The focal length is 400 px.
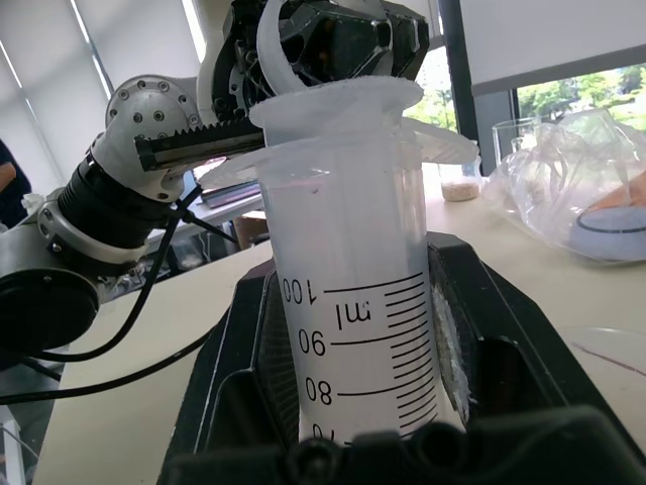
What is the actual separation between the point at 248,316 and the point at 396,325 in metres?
0.028

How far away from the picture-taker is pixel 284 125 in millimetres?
80

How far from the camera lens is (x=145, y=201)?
0.236 metres

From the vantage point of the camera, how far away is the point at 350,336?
76 mm

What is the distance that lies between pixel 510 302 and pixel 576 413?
18 mm

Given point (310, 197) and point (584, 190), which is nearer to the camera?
point (310, 197)

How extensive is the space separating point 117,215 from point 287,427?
0.667ft

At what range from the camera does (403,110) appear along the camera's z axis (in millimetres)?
79

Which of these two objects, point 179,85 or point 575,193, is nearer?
point 179,85

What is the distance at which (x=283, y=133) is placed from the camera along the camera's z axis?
0.081 meters

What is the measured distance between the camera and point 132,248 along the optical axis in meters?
0.252

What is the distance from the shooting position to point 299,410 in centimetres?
8.1

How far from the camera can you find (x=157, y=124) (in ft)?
0.687

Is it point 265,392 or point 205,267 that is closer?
point 265,392

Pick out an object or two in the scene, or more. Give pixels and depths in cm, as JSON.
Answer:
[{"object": "syringe", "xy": [353, 293], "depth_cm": 7.5}]

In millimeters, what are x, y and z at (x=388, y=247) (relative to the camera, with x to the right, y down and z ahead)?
(13, 1, 76)

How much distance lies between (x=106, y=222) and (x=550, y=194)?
42.1 centimetres

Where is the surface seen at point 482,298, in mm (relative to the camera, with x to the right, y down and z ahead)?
(28, 9, 67)
